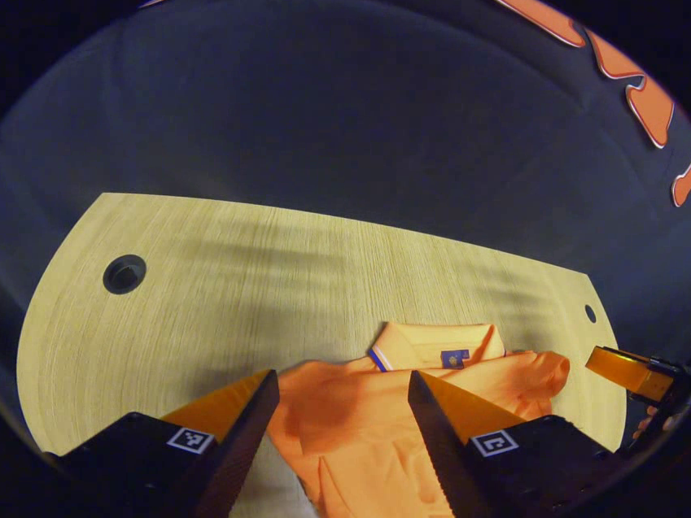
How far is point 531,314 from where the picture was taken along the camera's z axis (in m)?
0.34

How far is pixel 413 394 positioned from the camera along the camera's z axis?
138 millimetres

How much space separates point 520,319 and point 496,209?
191mm

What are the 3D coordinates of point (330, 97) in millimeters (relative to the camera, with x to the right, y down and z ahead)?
(-14, -174, 201)

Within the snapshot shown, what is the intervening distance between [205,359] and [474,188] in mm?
370

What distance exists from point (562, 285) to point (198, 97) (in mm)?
724

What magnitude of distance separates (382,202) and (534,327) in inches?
12.67

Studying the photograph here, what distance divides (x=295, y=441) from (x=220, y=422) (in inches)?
4.57

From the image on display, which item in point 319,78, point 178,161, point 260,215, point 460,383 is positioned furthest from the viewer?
point 260,215

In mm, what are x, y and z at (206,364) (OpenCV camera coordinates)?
(-122, 104, 187)

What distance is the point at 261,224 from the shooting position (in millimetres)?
326

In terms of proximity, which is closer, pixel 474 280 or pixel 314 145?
pixel 314 145

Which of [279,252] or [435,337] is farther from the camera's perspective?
[279,252]

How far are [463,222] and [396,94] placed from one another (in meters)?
0.24

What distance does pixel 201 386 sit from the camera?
171 millimetres

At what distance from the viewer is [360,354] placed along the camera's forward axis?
23.3cm

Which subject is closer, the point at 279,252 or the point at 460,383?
the point at 460,383

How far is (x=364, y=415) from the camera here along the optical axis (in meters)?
0.18

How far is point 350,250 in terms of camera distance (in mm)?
331

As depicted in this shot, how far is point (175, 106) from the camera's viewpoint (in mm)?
185

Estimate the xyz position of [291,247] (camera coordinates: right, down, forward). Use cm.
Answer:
(-6.5, -1.6, 31.0)

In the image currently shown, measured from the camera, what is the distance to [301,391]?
18.8cm

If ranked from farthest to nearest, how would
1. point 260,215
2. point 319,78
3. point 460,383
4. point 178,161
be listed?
point 260,215
point 178,161
point 460,383
point 319,78
